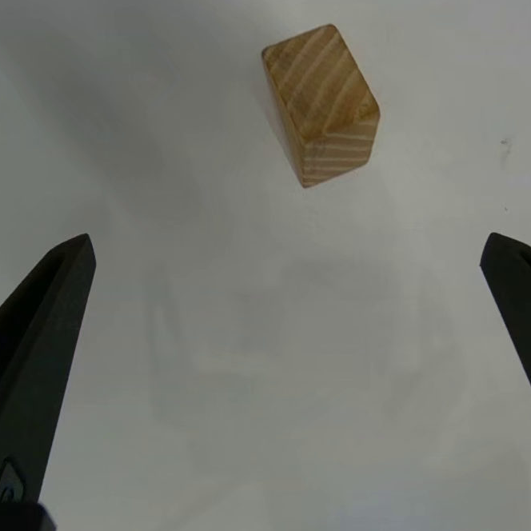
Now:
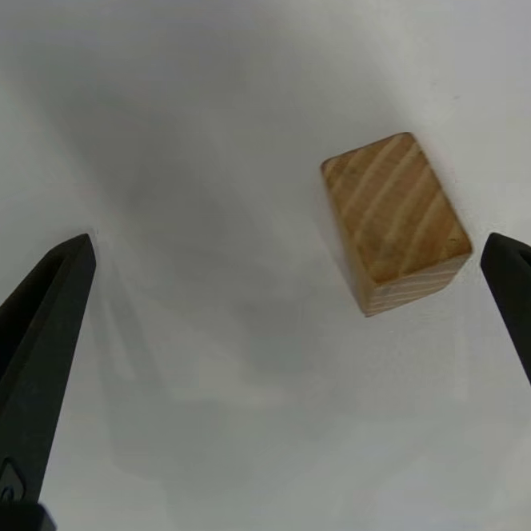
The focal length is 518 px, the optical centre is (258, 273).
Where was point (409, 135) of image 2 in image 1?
[332, 27]
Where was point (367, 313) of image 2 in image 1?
[304, 182]
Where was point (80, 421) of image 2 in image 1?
hidden
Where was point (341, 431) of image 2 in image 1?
[288, 293]
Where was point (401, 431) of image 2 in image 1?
[337, 294]
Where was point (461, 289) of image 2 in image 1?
[380, 164]
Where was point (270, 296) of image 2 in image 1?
[224, 167]
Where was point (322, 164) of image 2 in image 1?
[263, 51]
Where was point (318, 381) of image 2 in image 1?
[267, 246]
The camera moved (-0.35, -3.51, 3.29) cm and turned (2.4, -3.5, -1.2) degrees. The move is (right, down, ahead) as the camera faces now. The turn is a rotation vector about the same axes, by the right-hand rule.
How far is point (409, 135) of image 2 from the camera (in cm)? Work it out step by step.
Match in image 1: (332, 27)
Lens distortion: small
Corrected for the turn = (332, 27) rotated by (-2.4, 3.5, 1.2) degrees = (368, 53)
Parallax in y = 53 - 135 = -82 px
Pixels from centre = 53 - 273 = -220 px
Depth = (focal length · move down - pixels from centre · move ahead) / parallax = (518 · (-3.51) - (-220) · 3.29) / (-82) = (-1818.18 - (-723.8)) / (-82) = -1094.38 / (-82) = 13.3 cm
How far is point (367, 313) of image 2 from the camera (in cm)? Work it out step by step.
Match in image 1: (304, 182)
Lens distortion: small
Corrected for the turn = (304, 182) rotated by (-2.4, 3.5, 1.2) degrees = (337, 205)
Parallax in y = 205 - 313 = -108 px
Pixels from centre = 205 - 273 = -68 px
Depth = (focal length · move down - pixels from centre · move ahead) / parallax = (518 · (-3.51) - (-68) · 3.29) / (-108) = (-1818.18 - (-223.72)) / (-108) = -1594.46 / (-108) = 14.8 cm
